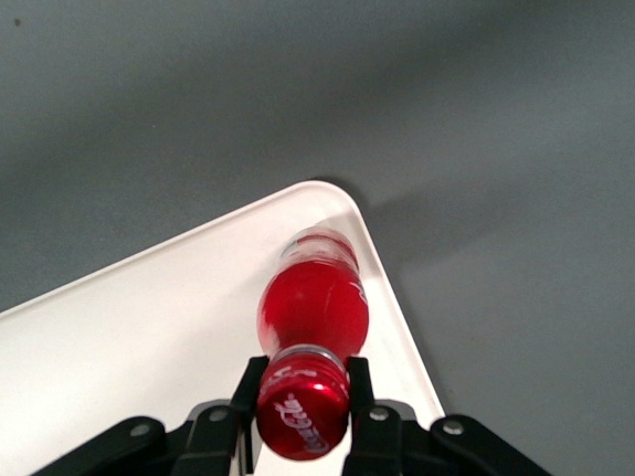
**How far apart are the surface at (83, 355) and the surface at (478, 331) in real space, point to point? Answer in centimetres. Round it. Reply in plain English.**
The surface at (478, 331) lies at a distance from the surface at (83, 355) of about 31 cm.

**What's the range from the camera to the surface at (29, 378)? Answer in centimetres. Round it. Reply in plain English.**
From the lens, the surface at (29, 378) is about 34 cm away.

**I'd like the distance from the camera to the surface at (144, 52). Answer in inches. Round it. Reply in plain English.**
Seen from the camera, the surface at (144, 52) lies at a depth of 12 in.

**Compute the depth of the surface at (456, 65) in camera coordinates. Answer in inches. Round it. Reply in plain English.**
From where the picture was taken, the surface at (456, 65) is about 11 in away.

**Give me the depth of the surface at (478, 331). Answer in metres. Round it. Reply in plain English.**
The camera is separated from the surface at (478, 331) by 0.33 m.

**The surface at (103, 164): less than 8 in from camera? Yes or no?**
no

